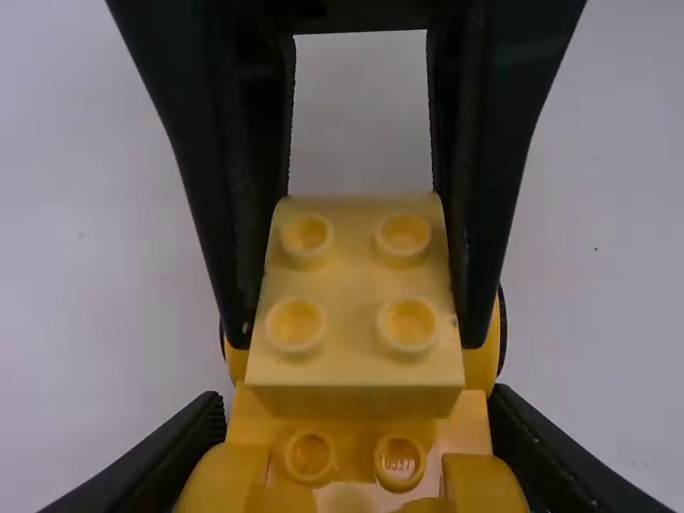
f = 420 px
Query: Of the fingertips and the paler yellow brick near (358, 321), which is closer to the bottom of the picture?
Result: the fingertips
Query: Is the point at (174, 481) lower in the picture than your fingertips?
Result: yes
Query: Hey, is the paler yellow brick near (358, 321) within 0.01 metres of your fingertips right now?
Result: no
